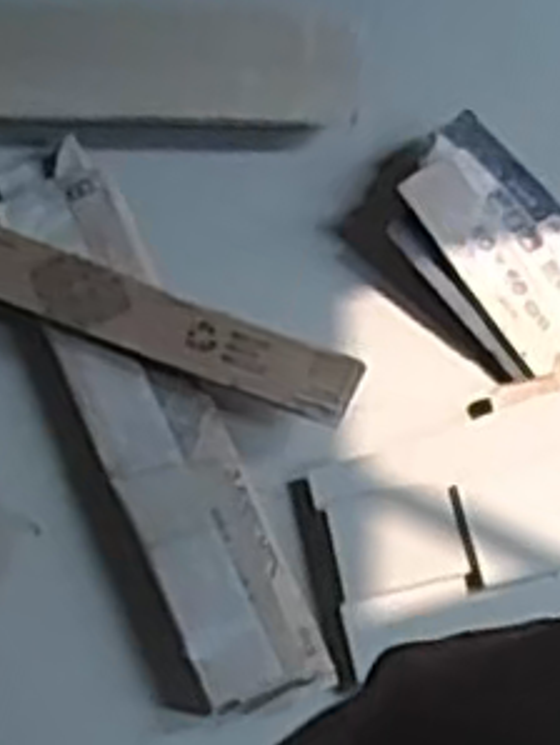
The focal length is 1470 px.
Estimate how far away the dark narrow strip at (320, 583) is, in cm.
135.6
